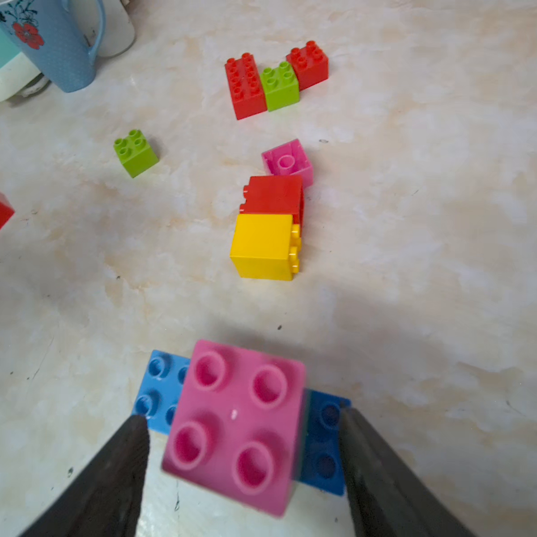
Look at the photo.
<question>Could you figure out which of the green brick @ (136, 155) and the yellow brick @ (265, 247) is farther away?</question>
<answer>the green brick</answer>
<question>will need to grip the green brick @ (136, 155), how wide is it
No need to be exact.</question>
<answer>3 centimetres</answer>
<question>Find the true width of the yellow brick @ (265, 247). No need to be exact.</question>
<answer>4 centimetres</answer>
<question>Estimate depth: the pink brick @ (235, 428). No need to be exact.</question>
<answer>8 centimetres</answer>
